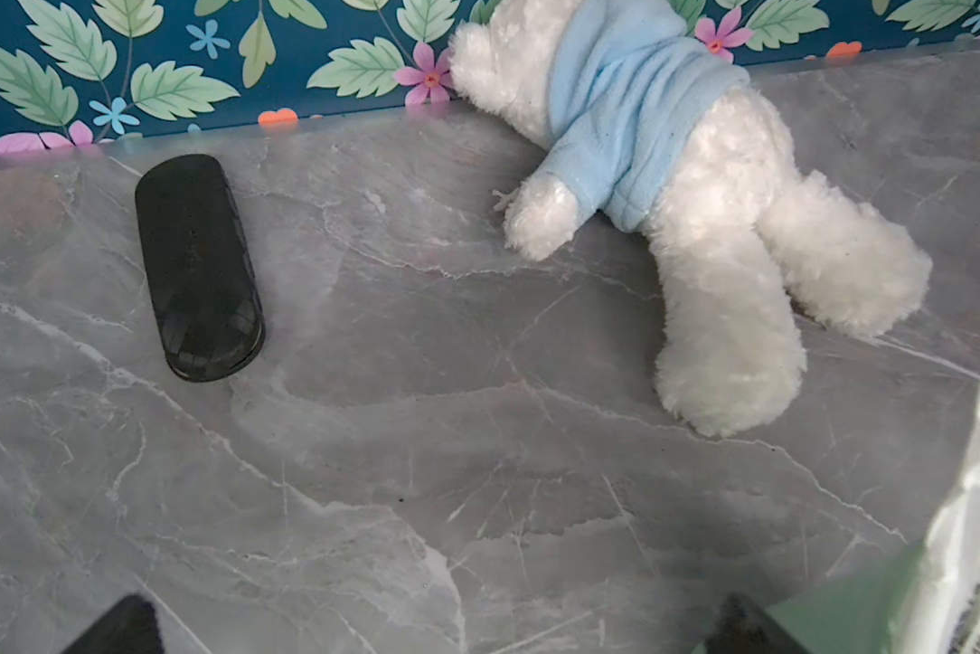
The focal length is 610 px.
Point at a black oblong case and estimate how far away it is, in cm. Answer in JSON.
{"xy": [187, 215], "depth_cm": 38.9}
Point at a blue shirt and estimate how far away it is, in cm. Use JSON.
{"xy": [633, 83], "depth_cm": 34.6}
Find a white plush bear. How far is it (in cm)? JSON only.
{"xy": [723, 260], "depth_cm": 32.9}
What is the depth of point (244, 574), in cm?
30.5
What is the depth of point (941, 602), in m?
0.133
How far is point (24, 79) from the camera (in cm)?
44.0
